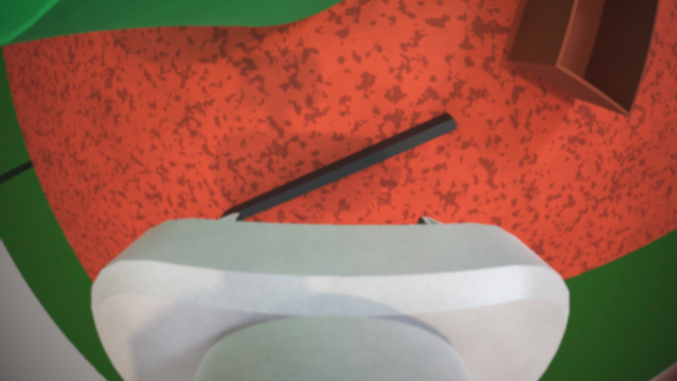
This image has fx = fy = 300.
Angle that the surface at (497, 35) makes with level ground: 0 degrees
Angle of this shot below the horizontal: 63 degrees
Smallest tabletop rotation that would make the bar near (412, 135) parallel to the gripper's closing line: 29 degrees
